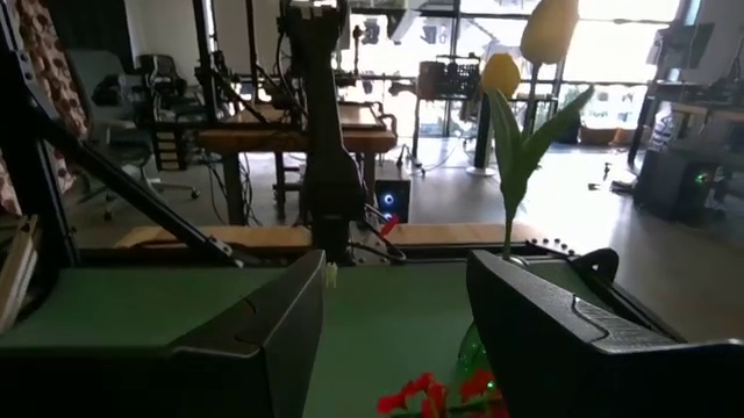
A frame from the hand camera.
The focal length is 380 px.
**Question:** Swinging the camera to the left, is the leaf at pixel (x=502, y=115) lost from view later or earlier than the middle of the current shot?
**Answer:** earlier

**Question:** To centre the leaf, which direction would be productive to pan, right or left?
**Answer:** right

